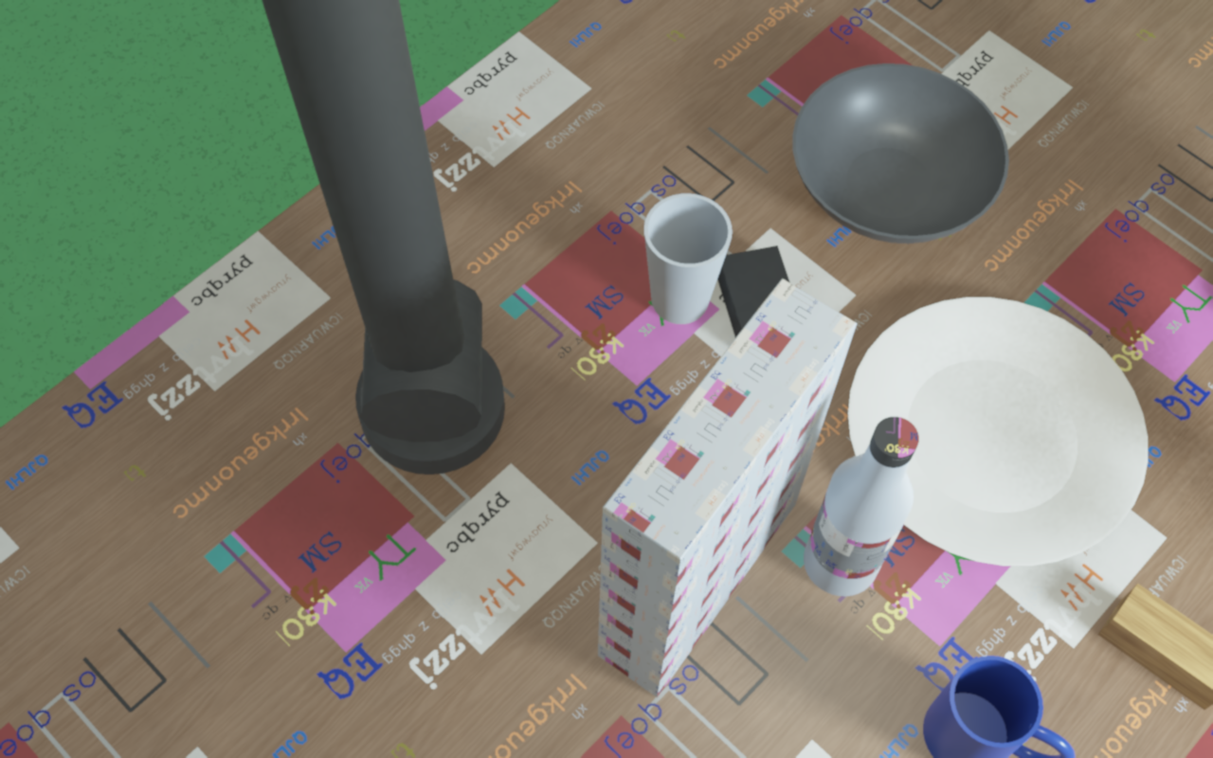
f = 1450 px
Camera-wise, the box seen at x=715, y=485 or the bottle seen at x=862, y=511, which is closer? Reply in plain English.
Answer: Should be the box.
Estimate the distance between the camera and the surface at x=1121, y=47. Reply in plain English.
Answer: Maybe 5ft.
Given the surface at x=145, y=198 and the plate seen at x=1005, y=429, return the one closer to the camera. Reply in plain English.
Answer: I'd say the plate seen at x=1005, y=429.
Can you tell how far the surface at x=703, y=629 is from the camera? Reply in plain English.
Answer: Its depth is about 4ft.
